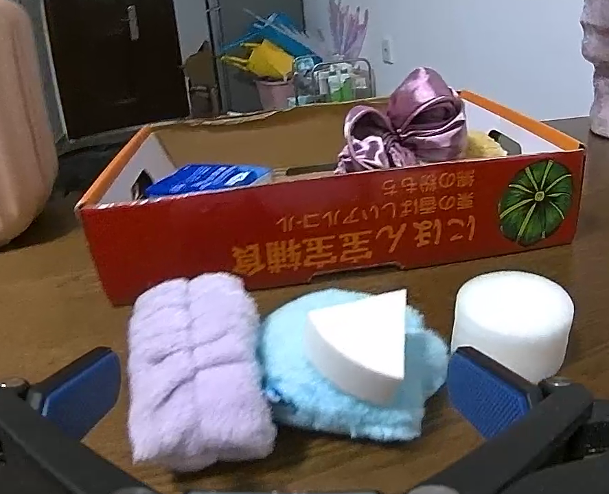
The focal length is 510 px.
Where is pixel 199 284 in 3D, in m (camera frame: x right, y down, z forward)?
(-0.049, 0.018, 0.237)

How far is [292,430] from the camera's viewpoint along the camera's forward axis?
0.21 metres

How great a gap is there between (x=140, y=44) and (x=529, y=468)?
4.77 metres

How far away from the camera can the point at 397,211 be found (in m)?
0.30

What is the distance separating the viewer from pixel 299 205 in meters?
0.29

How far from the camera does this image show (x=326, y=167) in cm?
51.7

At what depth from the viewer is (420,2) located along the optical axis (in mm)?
1455

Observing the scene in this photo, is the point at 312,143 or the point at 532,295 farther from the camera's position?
the point at 312,143

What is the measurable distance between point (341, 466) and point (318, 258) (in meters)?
0.14

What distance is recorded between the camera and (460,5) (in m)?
1.24

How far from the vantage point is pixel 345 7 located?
2122 mm

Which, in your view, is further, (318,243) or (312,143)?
(312,143)

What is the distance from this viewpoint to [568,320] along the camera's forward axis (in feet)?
0.68

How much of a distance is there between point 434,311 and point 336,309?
0.365 ft

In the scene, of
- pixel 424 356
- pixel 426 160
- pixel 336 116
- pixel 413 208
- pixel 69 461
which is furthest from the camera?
pixel 336 116

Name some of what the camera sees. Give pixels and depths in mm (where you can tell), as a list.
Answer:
- white wedge sponge (360, 348): 178 mm
- white round sponge (510, 326): 209 mm
- blue packet (214, 178)
- satin purple scrunchie (401, 128): 341 mm
- box (336, 221): 301 mm
- rolled lilac towel (196, 361): 197 mm

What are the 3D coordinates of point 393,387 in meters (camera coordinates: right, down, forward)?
(0.031, 0.050, 0.176)

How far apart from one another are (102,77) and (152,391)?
4689 mm
